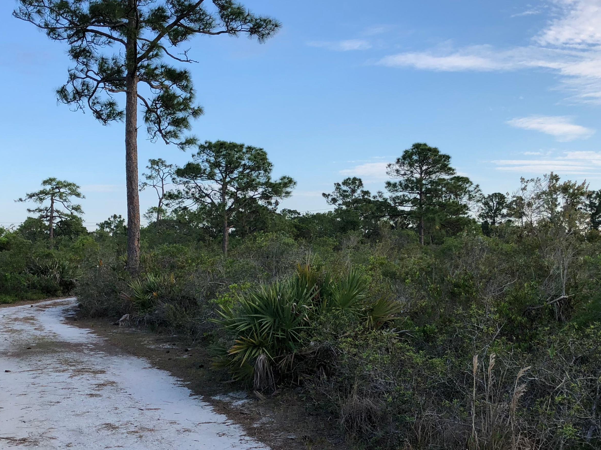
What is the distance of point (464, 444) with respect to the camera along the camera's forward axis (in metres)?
4.29

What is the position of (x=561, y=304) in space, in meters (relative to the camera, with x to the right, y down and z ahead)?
(3.82, 1.17, 8.75)

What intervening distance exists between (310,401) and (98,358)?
214 inches

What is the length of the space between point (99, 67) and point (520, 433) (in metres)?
21.3

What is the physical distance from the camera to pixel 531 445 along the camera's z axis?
4118 mm

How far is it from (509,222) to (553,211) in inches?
71.6

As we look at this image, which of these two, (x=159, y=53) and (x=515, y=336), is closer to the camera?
(x=515, y=336)

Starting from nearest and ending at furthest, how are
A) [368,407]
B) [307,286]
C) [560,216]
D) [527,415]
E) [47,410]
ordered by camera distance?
[527,415] → [368,407] → [47,410] → [307,286] → [560,216]

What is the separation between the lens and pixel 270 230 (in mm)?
38278

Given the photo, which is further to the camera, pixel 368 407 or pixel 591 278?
pixel 591 278

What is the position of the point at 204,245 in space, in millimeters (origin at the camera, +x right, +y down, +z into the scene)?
(-5207, 1152, 31524)

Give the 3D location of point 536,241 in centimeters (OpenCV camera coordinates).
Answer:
(512, 37, 1303)

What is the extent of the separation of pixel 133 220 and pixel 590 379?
17.7 meters

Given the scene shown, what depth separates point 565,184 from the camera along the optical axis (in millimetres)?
15194

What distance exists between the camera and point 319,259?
11.6 m

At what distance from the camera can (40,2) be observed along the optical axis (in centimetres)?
2040

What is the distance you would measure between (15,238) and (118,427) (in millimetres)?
25626

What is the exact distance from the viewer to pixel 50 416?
22.2 ft

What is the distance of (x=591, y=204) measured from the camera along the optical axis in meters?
18.9

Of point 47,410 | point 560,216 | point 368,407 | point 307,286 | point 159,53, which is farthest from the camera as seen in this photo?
point 159,53

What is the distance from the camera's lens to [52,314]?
1899cm

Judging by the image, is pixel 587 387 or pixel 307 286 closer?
pixel 587 387

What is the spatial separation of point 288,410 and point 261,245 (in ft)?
40.2
